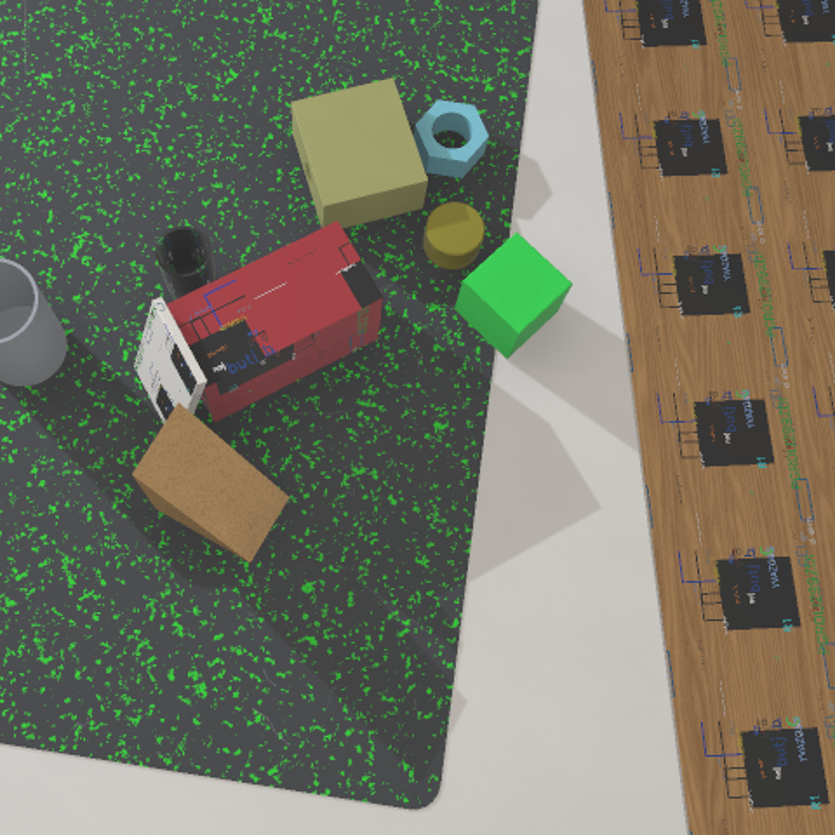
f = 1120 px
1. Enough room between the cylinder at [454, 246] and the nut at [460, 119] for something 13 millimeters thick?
Yes.
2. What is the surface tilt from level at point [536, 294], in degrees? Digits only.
0
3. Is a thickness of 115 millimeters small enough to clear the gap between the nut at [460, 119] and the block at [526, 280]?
No.
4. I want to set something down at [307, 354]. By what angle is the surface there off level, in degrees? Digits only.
90
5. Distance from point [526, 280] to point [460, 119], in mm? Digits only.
124
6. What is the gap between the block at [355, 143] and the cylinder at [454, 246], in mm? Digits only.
12
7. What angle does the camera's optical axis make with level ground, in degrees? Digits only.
73
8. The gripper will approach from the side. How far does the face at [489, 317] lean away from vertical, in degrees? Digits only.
1
